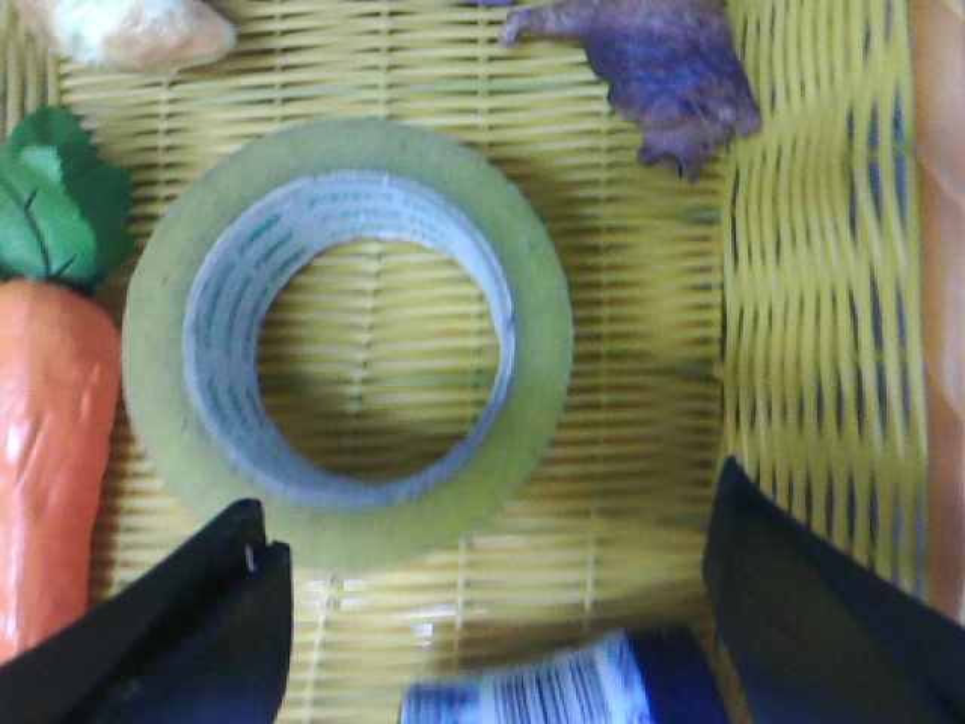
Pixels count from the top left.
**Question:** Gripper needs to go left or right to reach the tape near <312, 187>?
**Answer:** left

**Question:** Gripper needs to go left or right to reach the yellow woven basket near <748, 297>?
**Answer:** right

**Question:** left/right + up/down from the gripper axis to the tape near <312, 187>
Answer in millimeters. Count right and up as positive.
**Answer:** (-46, 42)

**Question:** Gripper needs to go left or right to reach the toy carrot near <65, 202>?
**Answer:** left

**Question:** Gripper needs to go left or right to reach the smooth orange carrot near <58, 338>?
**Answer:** left

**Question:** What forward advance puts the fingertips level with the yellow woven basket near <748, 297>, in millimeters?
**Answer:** 114

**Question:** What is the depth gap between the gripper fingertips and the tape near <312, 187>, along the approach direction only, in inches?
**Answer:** 3.7

